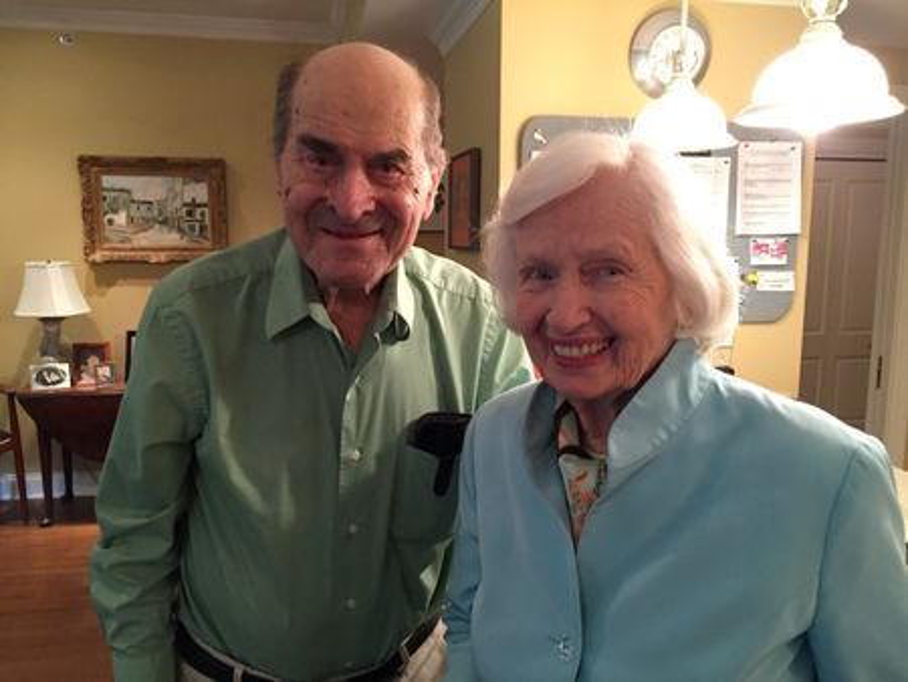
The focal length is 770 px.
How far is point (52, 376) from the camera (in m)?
3.873
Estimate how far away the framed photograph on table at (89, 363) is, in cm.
406.2
